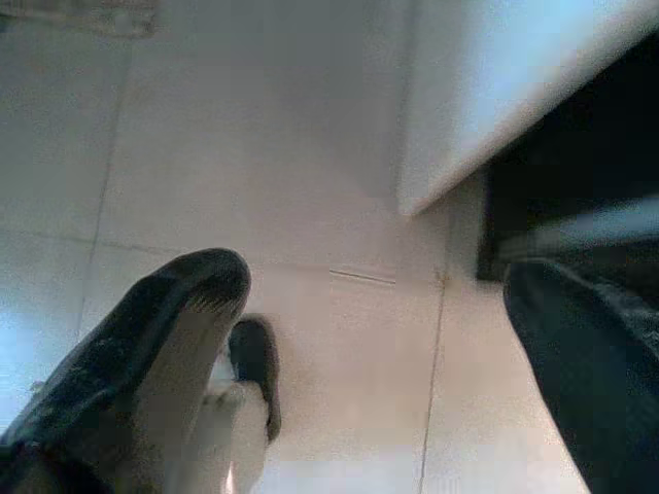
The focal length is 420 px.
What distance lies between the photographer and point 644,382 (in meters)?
0.061

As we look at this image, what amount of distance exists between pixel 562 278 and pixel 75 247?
29.15 inches

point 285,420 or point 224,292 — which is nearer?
point 224,292

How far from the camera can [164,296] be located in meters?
0.070

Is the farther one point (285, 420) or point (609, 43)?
point (285, 420)

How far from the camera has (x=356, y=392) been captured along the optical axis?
0.655m

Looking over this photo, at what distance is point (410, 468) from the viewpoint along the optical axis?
644 mm

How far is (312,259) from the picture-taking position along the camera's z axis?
2.204ft

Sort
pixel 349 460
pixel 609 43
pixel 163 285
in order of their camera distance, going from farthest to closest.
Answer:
1. pixel 349 460
2. pixel 609 43
3. pixel 163 285

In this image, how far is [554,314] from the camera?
3.27 inches

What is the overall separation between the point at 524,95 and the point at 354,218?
1.383ft

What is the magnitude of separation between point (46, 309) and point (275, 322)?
0.364 meters

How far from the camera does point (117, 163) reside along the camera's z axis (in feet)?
2.237

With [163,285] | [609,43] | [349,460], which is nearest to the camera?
[163,285]

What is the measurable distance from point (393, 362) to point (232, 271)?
0.610 meters

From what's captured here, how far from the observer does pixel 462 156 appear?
39.6 centimetres

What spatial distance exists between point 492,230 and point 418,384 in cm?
26.8

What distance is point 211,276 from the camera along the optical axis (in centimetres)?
8.4

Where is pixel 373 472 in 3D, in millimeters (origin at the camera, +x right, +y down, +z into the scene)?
(69, 356, 642)

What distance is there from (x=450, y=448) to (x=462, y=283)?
0.260 m

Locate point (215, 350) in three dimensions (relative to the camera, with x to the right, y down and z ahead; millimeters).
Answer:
(-25, 24, 92)

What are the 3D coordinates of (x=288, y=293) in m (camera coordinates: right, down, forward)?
(-0.063, 0.082, 0.666)

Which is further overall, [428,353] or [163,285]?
[428,353]
